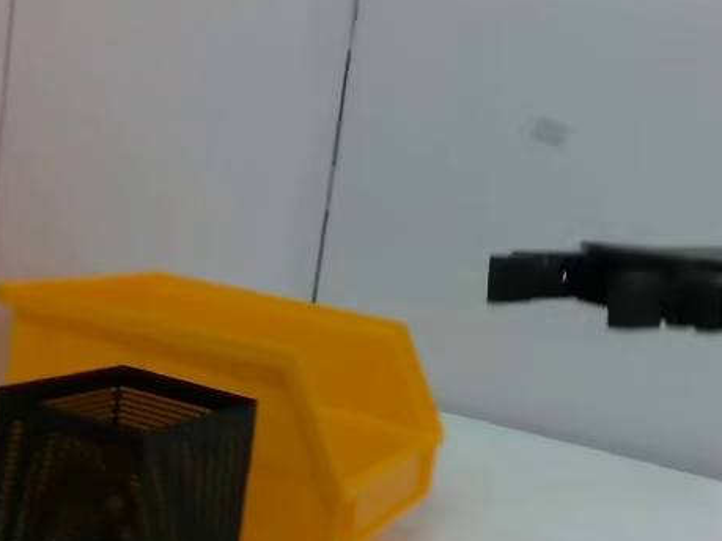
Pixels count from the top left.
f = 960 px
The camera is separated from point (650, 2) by 79.9cm.
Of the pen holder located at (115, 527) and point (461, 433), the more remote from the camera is point (461, 433).
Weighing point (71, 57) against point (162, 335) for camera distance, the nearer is point (162, 335).
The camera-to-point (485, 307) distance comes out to 86.1cm.
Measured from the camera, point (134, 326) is 47.0cm away.
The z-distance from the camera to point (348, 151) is 90.3cm.
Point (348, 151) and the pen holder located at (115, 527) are 61.9cm apart.
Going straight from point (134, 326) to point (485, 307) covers 45.0cm.
